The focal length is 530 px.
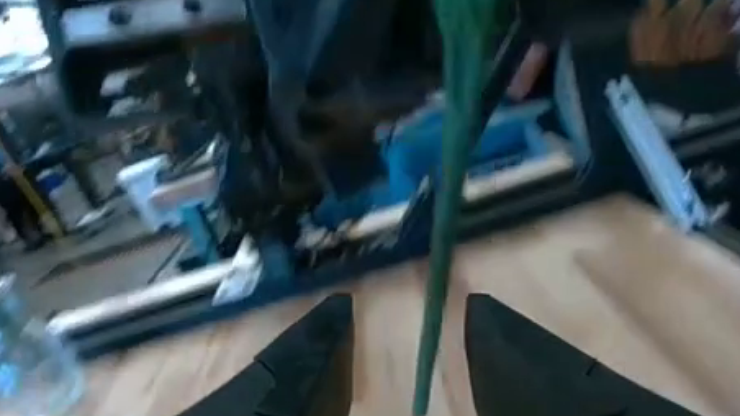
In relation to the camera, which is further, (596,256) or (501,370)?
(596,256)

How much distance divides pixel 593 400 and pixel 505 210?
0.49m

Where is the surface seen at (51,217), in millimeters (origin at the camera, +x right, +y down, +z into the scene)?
(-2810, 80, 4632)

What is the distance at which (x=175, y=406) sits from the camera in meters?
0.44

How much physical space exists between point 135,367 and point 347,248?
0.25 metres

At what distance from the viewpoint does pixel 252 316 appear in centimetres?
54.9

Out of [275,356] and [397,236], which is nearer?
[275,356]

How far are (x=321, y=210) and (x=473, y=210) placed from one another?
17.2 centimetres

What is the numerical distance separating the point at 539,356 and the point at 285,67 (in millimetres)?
92

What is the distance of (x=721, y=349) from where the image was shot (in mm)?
300

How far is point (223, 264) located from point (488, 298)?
61.9cm

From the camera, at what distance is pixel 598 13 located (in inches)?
6.29

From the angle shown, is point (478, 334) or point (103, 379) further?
point (103, 379)

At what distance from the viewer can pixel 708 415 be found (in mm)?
262

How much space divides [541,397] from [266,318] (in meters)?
0.49

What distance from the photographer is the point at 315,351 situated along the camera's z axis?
0.08 m

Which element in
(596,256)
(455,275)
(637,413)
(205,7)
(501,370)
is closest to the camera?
(637,413)

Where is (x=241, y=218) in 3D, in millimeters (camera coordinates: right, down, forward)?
(-127, 11, 524)

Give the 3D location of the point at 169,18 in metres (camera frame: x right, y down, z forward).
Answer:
(-0.053, -0.050, 0.140)

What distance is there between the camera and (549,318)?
380mm

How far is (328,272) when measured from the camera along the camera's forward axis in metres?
0.55

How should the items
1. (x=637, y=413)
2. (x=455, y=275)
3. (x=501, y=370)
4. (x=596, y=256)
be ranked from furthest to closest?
(x=455, y=275), (x=596, y=256), (x=501, y=370), (x=637, y=413)

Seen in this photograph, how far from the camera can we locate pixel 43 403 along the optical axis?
0.47 metres
